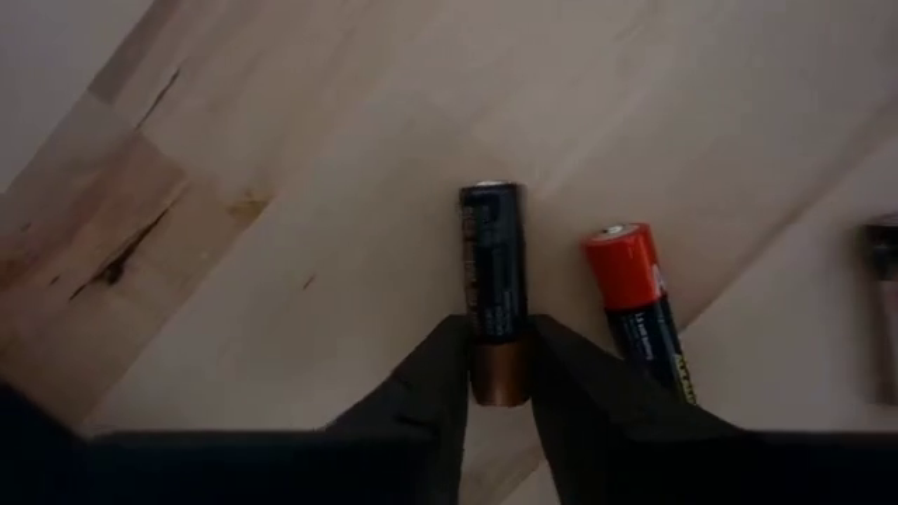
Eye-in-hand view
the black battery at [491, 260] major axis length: 2 in
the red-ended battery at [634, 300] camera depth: 4 in
